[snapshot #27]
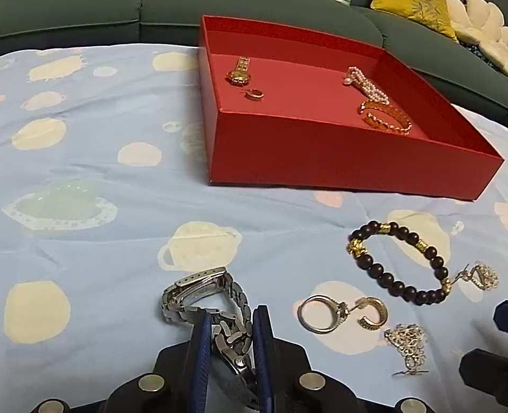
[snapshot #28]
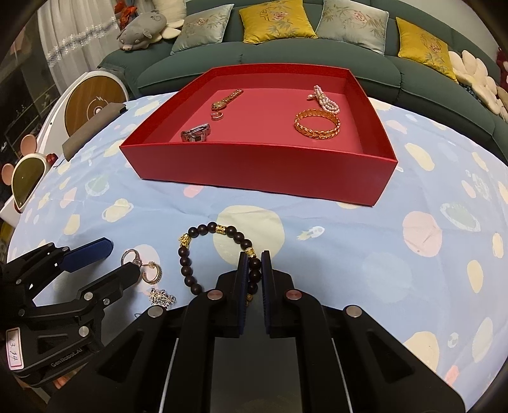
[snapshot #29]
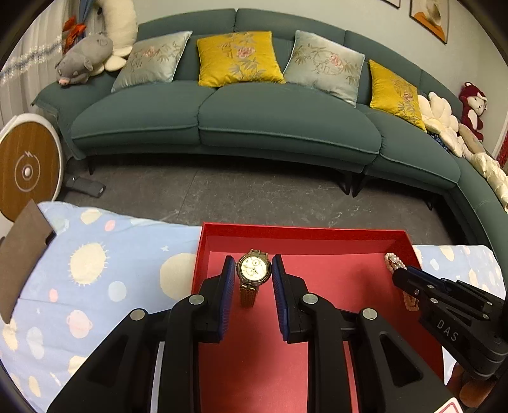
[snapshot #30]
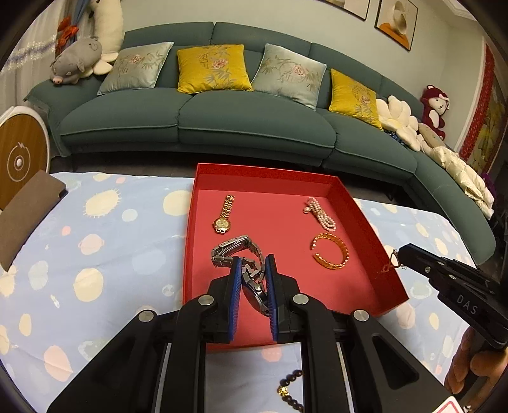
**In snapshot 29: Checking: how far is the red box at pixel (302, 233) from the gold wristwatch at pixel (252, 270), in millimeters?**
96

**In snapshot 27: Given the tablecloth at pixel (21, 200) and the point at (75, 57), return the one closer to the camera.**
tablecloth at pixel (21, 200)

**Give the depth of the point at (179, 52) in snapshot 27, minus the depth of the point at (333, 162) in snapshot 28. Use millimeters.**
231

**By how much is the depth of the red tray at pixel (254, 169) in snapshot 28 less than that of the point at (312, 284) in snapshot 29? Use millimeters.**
54

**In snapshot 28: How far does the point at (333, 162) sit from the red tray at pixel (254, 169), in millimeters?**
56

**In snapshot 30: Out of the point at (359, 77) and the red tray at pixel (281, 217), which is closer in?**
red tray at pixel (281, 217)

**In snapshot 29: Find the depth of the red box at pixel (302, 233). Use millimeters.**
190

